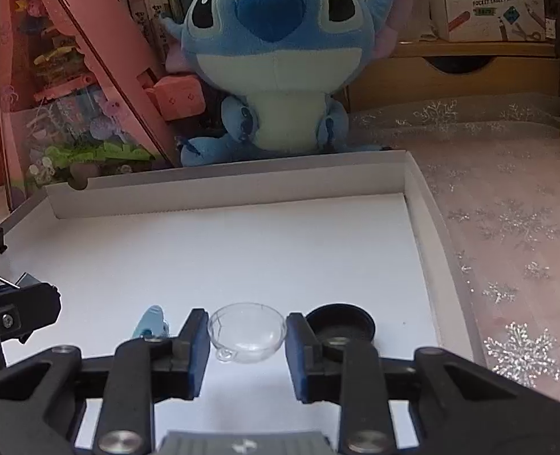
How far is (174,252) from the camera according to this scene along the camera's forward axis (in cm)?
26.9

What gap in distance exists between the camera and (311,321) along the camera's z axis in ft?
0.62

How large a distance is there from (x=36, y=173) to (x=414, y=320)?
0.33 metres

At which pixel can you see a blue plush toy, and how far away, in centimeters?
(272, 49), 26.9 centimeters

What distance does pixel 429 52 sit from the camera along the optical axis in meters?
0.36

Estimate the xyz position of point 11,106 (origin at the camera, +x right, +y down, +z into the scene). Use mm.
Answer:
(-228, -103, 301)

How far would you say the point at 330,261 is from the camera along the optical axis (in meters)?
0.24

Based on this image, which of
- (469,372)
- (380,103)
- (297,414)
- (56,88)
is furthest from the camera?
(380,103)

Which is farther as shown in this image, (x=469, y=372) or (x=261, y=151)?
(x=261, y=151)

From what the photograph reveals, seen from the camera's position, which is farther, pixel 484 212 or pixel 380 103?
pixel 380 103

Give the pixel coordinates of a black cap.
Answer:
(340, 320)

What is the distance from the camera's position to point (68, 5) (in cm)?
25.7

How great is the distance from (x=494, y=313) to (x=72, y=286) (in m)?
0.25

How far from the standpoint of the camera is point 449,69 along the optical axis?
37.0cm

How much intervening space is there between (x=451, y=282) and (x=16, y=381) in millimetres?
165

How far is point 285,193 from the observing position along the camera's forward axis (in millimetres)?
301

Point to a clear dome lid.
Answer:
[247, 332]

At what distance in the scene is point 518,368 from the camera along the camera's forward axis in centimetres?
15.9

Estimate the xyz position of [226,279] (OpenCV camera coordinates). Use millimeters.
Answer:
(-30, 30, 239)

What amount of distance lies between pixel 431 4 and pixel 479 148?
6.07 inches
